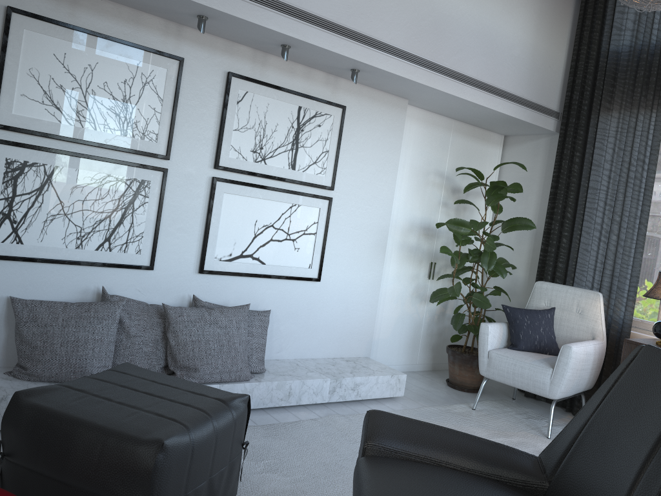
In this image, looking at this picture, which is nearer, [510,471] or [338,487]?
[510,471]

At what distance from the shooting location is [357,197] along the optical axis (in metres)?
3.64

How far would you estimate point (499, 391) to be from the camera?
4.03m

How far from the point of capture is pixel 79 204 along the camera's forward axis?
268 centimetres

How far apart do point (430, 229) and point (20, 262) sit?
268cm

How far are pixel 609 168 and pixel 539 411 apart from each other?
163 centimetres

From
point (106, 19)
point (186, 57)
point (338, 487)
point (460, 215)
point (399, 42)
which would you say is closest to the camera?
point (338, 487)

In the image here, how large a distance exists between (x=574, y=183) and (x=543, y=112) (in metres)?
0.71

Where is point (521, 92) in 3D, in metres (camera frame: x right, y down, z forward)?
(1.30, -0.90, 3.88)

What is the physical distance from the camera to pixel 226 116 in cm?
306

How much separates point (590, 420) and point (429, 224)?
8.83ft

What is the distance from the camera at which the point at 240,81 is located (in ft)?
10.1

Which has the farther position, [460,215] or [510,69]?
[460,215]

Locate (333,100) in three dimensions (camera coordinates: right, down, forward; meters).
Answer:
(0.02, -0.76, 3.47)

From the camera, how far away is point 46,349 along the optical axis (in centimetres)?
246

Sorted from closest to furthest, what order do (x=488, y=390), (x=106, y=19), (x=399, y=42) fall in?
(x=106, y=19) → (x=399, y=42) → (x=488, y=390)

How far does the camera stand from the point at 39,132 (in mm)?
2550

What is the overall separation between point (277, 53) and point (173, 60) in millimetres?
590

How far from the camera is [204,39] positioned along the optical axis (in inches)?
117

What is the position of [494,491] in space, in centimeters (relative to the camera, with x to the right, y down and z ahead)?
(45, 73, 156)

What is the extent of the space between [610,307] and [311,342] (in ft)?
6.23

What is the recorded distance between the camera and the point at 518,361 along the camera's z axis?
10.9 feet

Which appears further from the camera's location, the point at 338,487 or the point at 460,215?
the point at 460,215
